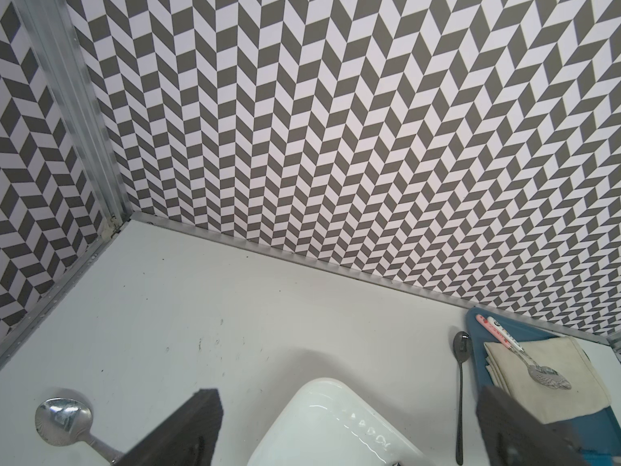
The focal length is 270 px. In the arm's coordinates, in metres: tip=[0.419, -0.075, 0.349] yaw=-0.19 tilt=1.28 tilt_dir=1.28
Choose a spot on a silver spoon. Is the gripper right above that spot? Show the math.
Silver spoon: at (63, 416)
Going straight down, the gripper lands: below the image
Offset right in the image: about -0.215 m
Offset up in the image: about 0.052 m
Image right, in the arm's axes = (cos(yaw), sin(yaw)) = (cos(-0.19), sin(-0.19)) = (0.982, -0.189)
Image up, in the arm's axes = (-sin(yaw), cos(yaw)) = (0.189, 0.982)
Move = offset right * image right + offset up * image up = -0.215 * (0.982, -0.189) + 0.052 * (0.189, 0.982) = (-0.201, 0.092) m
Goal = tip + move = (0.419, -0.075) + (-0.201, 0.092) = (0.218, 0.017) m
Length of the move = sqrt((-0.201)^2 + 0.092^2) = 0.221 m
Lined up (within 0.02 m)? 0.221 >= 0.02, so no
